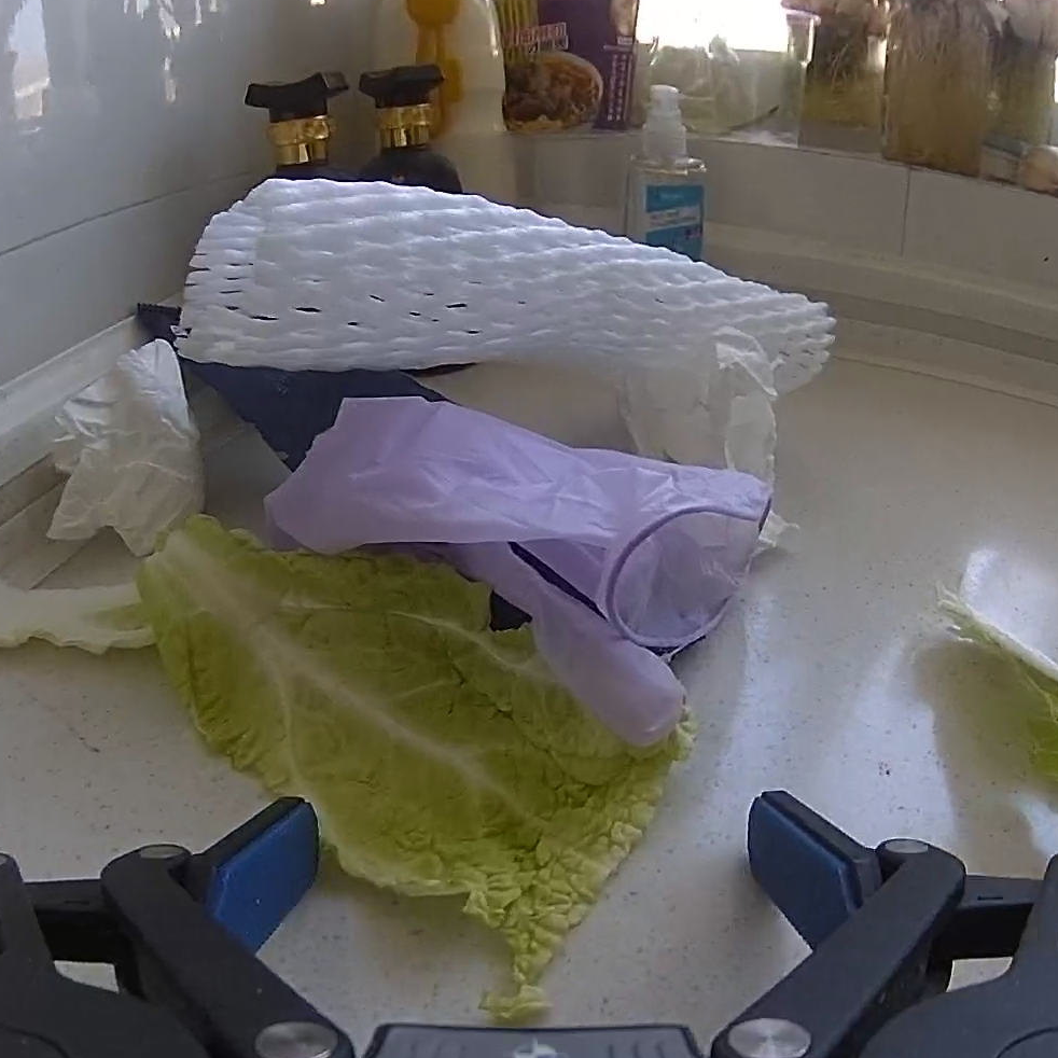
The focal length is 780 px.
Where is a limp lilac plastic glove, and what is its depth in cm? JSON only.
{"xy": [538, 526], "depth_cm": 15.1}
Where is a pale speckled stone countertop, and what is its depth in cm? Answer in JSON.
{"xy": [881, 558], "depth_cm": 22.8}
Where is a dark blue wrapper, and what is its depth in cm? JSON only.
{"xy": [289, 406], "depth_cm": 22.8}
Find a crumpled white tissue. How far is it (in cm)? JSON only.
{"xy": [128, 459], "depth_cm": 22.9}
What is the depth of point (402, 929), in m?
0.134
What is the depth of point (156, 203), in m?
0.267
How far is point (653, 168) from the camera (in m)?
0.340
